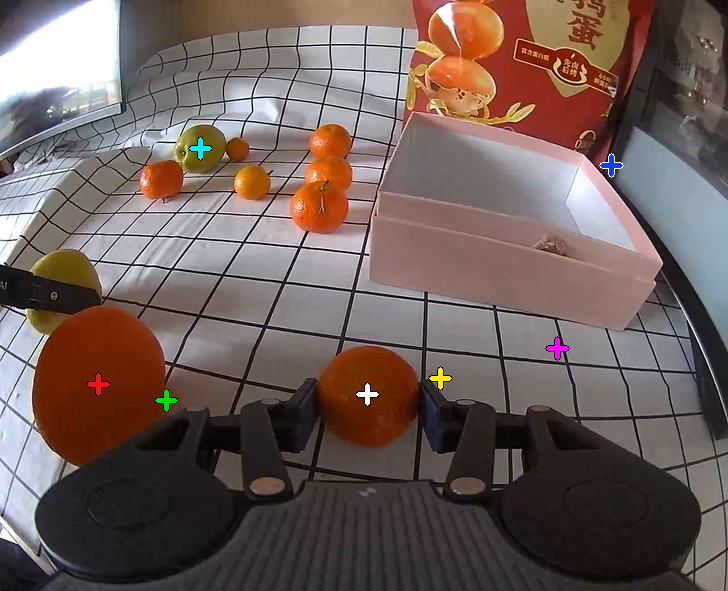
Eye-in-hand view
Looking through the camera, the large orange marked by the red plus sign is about 105 mm away.
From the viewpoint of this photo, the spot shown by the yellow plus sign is 177 mm away.
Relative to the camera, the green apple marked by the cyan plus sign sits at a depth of 307 mm.
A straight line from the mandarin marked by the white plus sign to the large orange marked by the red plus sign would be 113 mm long.
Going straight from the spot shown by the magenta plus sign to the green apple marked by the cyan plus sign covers 380 mm.
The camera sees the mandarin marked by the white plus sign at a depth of 116 mm.
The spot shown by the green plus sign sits 157 mm from the camera.
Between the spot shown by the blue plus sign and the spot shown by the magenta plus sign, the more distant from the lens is the spot shown by the blue plus sign.
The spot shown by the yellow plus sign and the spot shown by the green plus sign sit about 151 mm from each other.
